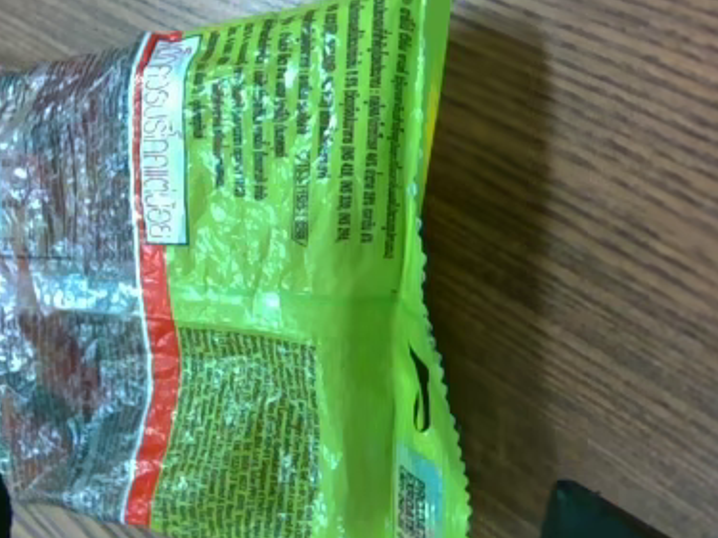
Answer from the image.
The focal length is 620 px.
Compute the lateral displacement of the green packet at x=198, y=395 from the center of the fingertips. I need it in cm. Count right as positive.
-1.8
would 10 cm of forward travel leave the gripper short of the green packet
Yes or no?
No.
